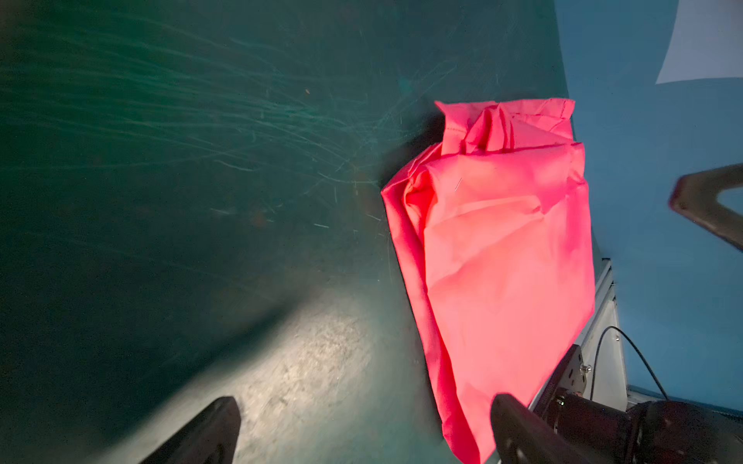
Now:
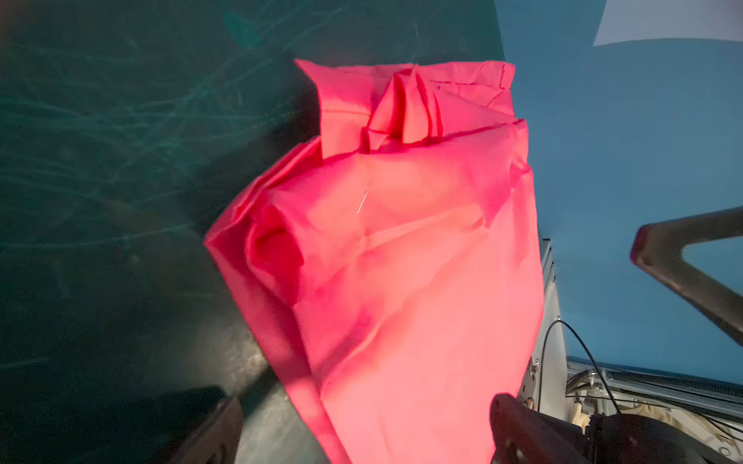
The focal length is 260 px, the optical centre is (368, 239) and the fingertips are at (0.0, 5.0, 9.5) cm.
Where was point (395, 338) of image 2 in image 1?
[474, 274]
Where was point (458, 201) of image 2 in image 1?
[522, 192]
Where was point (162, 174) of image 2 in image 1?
[369, 155]
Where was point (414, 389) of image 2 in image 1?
[480, 317]
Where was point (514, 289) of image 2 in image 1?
[564, 271]
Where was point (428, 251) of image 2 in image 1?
[498, 222]
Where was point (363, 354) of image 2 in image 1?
[453, 278]
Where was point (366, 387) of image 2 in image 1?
[452, 303]
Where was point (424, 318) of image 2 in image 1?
[491, 268]
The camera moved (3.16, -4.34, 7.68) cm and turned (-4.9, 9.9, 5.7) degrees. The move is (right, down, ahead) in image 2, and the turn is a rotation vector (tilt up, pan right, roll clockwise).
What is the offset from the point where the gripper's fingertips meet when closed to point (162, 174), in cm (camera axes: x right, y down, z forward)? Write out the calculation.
Match in image 1: (369, 155)
Lens distortion: small
Without the rotation = (369, 155) rotated by (4.9, -9.9, -5.7) degrees = (313, 131)
Disparity in x = 313 − 162 = 151 px
Pixels from centre = 313 − 368 = -55 px
Depth = (focal length × move right − pixels from centre × move ahead) / disparity = (260 × 3.16 − (-55) × 7.68) / 151 = (821.6 − (-422.4)) / 151 = 1244 / 151 = 8.2 cm
Right of the camera = (x − centre x) × depth / focal length = (162 − 368) × 8.2 / 260 = -6.5 cm
Down from the camera = (y − centre y) × depth / focal length = (174 − 239) × 8.2 / 260 = -2.0 cm
From the fingertips = (right, down, depth) − fingertips = (-6.5, -2.0, 8.2) − (0.0, 5.0, 9.5) = (-6.5, -7.0, -1.3) cm
Is that point where the fingertips would close? no
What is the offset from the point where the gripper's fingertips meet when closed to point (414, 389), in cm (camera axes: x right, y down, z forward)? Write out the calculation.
Match in image 1: (480, 317)
Lens distortion: small
Without the rotation = (480, 317) rotated by (4.9, -9.9, -5.7) degrees = (434, 281)
Disparity in y = 281 − 389 = -108 px
Pixels from centre = 281 − 239 = 42 px
Depth = (focal length × move down − pixels from centre × move ahead) / disparity = (260 × (-4.34) − 42 × 7.68) / (-108) = (-1128.4 − 322.56) / (-108) = -1450.96 / (-108) = 13.4 cm
Right of the camera ≈ 2.4 cm
Down from the camera ≈ 7.2 cm
From the fingertips = (right, down, depth) − fingertips = (2.4, 7.2, 13.4) − (0.0, 5.0, 9.5) = (2.4, 2.2, 3.9) cm
Is that point where the fingertips would close? no
